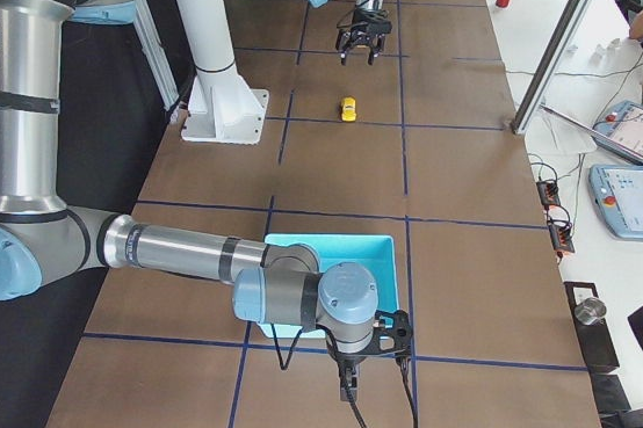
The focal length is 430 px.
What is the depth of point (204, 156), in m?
1.385
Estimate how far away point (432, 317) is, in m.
1.066
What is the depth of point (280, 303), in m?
0.564
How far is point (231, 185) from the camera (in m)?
1.308
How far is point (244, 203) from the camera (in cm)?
126.8
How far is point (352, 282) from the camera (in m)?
0.545
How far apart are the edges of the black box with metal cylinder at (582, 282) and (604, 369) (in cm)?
22.7
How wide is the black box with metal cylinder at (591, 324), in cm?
8.6
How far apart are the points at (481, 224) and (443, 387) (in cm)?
48.6
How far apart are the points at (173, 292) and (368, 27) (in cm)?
88.2
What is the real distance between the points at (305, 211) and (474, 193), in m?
0.512
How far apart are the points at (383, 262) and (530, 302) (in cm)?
38.3
